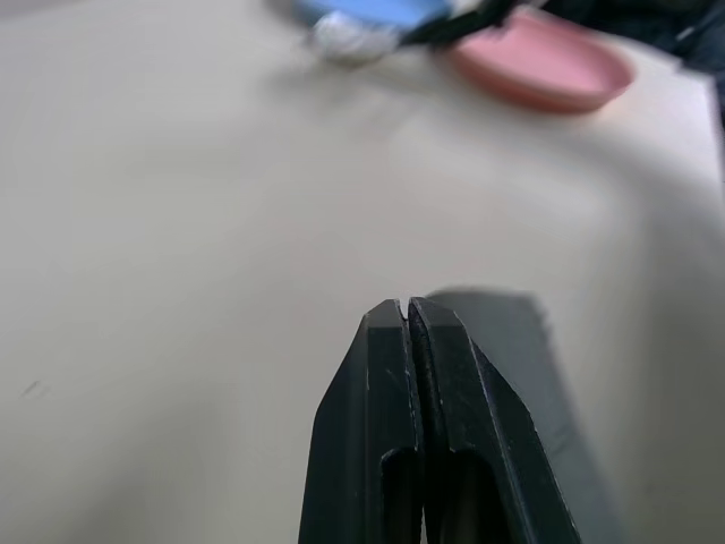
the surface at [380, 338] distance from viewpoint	3 inches
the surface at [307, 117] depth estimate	13 inches
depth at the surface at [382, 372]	3 inches
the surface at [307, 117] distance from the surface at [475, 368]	12 inches
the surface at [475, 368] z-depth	3 inches
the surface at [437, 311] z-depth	3 inches
